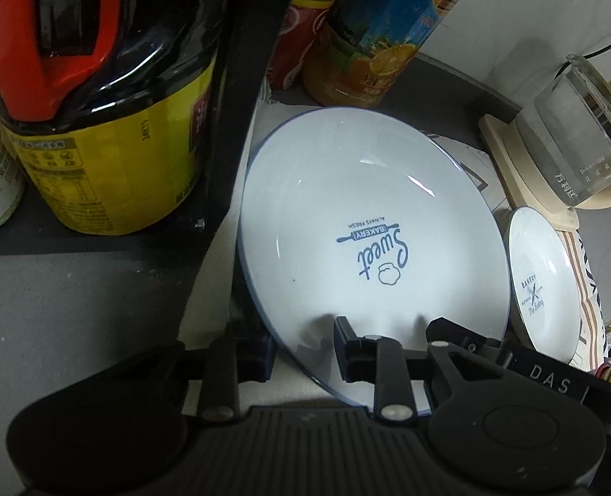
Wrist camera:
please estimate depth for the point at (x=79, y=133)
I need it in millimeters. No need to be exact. 69 mm
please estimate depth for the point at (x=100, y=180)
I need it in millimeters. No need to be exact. 91 mm
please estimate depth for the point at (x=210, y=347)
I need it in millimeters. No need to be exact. 92 mm
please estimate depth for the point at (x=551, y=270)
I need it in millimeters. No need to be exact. 274 mm
